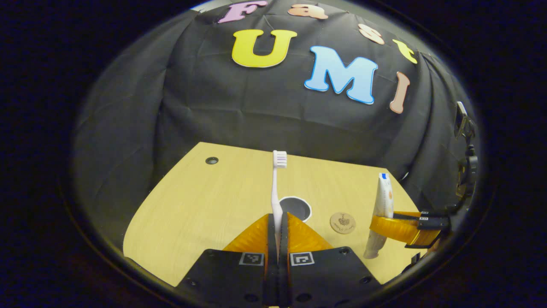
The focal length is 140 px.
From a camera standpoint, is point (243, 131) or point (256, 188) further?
point (243, 131)

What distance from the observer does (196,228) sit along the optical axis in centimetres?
25.4

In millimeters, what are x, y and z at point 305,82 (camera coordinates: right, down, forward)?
(151, -390, 549)

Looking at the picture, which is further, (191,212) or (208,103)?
(208,103)

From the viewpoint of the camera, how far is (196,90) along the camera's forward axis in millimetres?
567

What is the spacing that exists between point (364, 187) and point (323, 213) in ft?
0.97

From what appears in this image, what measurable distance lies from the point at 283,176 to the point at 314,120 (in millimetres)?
356

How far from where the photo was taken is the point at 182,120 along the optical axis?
64.0cm

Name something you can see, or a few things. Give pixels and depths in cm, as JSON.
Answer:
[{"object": "table", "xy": [192, 205], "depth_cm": 31.7}]

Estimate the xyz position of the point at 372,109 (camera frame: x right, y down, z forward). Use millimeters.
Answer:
(578, -306, 607)

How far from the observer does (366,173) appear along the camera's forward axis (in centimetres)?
62.8

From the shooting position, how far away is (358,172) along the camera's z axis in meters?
0.62

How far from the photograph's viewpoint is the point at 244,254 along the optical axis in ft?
0.20

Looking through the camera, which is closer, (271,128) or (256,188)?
(256,188)

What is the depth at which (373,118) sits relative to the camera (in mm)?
639

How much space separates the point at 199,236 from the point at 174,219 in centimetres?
9.4

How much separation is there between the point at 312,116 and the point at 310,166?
0.28m

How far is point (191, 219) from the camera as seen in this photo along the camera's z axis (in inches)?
10.82
